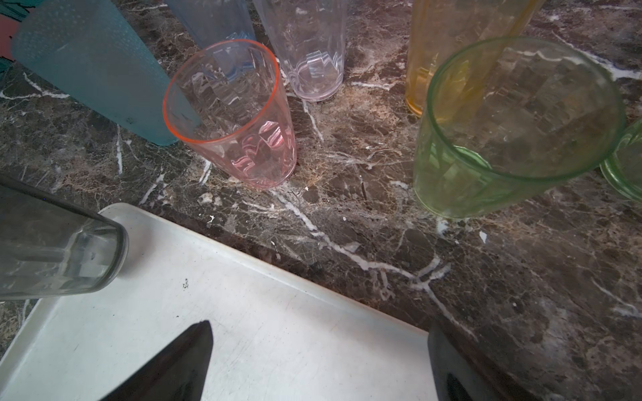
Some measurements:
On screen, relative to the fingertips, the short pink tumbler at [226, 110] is higher.
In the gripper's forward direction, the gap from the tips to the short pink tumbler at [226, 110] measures 15.5 centimeters.
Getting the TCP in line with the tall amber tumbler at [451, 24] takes 8.5 centimeters to the right and 12.0 centimeters up.
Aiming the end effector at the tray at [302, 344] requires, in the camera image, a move down.
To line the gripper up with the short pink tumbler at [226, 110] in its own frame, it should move 7.9 centimeters to the left and 6.9 centimeters up.
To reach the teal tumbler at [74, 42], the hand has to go left.
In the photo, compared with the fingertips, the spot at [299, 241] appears higher.
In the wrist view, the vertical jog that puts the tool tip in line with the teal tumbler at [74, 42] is 11.3 centimeters up.
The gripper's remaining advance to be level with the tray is 4.8 centimeters.
